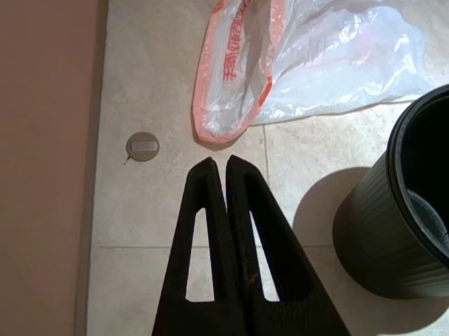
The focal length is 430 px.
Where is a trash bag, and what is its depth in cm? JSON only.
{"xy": [313, 51], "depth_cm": 83.4}
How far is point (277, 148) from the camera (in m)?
0.791
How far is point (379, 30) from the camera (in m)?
0.831
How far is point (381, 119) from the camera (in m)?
0.819
